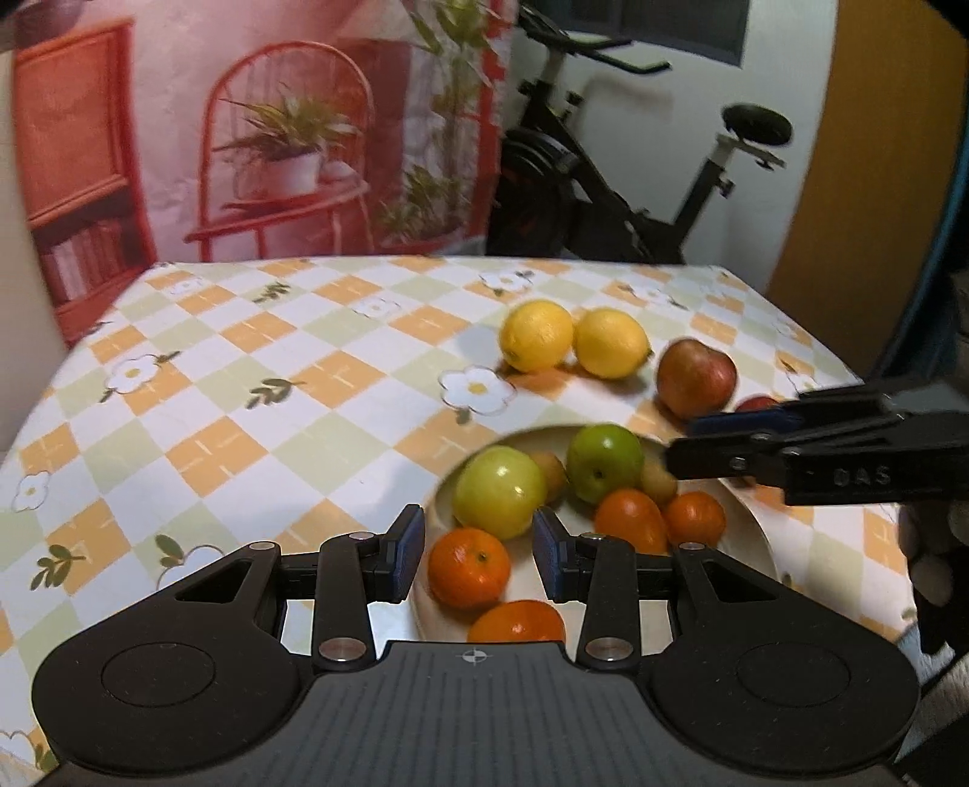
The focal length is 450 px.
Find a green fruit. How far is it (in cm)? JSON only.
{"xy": [604, 460], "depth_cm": 23.5}
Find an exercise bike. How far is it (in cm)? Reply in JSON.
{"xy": [539, 217], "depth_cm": 137.7}
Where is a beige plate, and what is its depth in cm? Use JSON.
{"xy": [745, 542], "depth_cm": 22.2}
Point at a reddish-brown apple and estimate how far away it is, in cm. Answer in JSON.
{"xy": [694, 375], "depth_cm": 30.3}
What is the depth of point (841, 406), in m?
0.168
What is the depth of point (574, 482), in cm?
24.4
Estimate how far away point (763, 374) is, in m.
0.404
